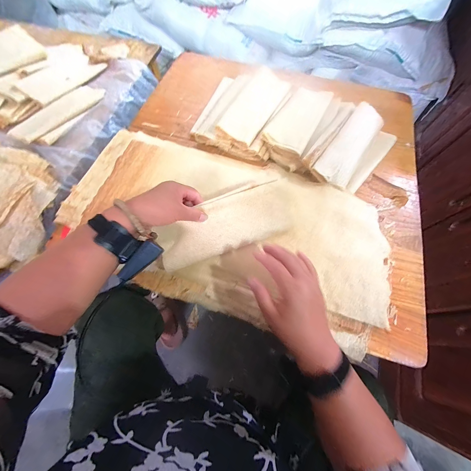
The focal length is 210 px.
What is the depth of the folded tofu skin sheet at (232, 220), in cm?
40.3
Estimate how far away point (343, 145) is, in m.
0.508
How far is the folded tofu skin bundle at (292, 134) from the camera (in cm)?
56.7
